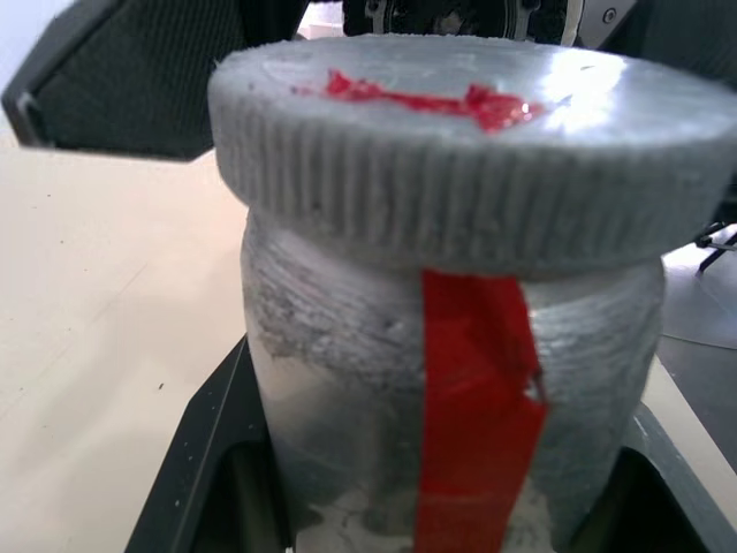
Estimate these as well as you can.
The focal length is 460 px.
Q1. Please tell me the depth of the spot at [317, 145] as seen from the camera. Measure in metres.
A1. ~0.052 metres

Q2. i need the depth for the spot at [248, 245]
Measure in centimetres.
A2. ~6.1 centimetres

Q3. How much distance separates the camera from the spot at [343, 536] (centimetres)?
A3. ~6.1 centimetres

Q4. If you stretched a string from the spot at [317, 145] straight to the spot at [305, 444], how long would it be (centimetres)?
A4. ~3.6 centimetres

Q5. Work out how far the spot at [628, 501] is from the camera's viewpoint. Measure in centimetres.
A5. ~6.3 centimetres

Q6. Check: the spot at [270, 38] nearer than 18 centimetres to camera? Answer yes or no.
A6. yes

